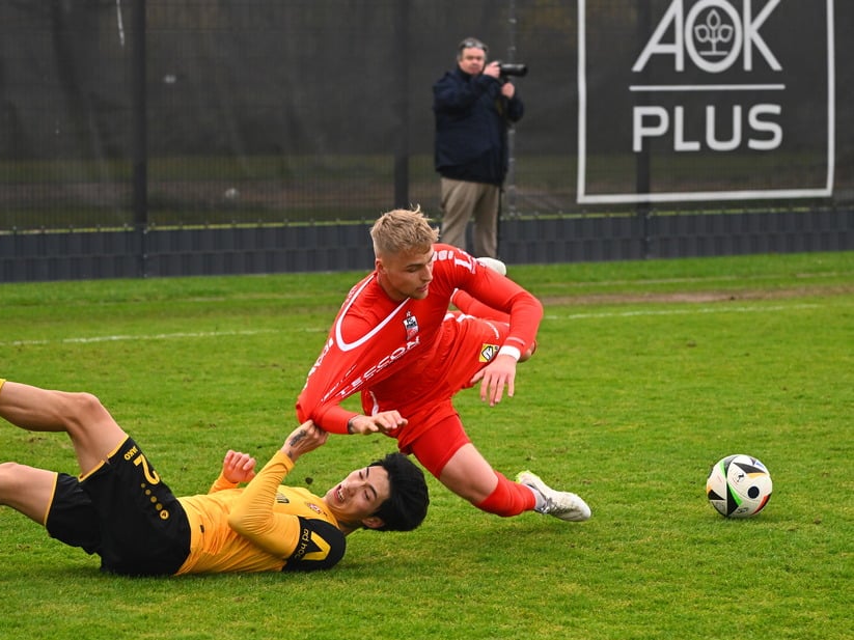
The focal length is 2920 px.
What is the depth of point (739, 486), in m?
13.41
